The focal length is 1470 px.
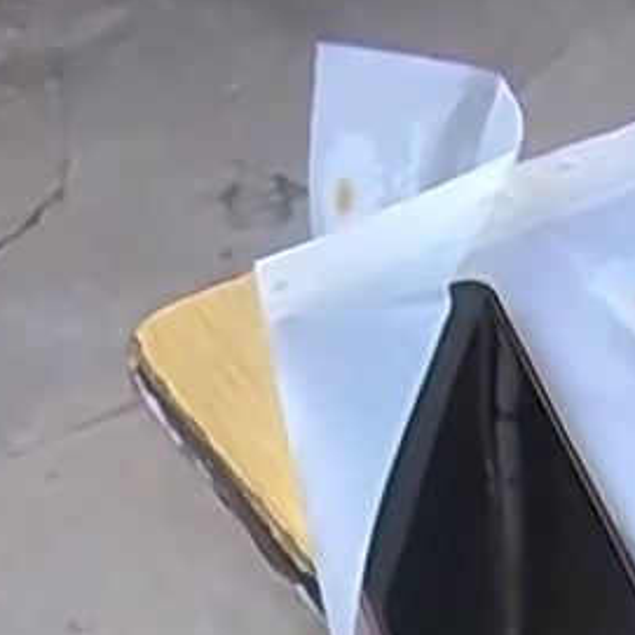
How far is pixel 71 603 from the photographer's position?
1.000 metres

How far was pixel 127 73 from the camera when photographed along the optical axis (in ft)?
4.611

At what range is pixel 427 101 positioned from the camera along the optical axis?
0.623 meters

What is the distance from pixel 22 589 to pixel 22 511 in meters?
0.074

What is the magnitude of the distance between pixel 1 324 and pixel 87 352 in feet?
0.274

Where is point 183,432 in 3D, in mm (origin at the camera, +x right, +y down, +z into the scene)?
(-43, 38, 486)

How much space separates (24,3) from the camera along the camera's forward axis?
4.990ft

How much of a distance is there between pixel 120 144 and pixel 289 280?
2.820ft

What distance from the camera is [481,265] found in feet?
1.674

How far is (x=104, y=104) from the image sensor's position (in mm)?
1382

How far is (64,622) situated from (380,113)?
49.4 centimetres

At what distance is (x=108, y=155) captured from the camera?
1.345m

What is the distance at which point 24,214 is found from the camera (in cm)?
129.8

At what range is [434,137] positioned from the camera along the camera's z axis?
0.622 m

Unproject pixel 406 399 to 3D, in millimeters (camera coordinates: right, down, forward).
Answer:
(26, 24, 433)

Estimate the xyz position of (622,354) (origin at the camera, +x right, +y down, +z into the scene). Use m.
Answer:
(0.101, 0.012, 0.483)

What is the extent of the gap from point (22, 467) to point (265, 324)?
623 millimetres

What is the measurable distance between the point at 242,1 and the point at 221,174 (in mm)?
236
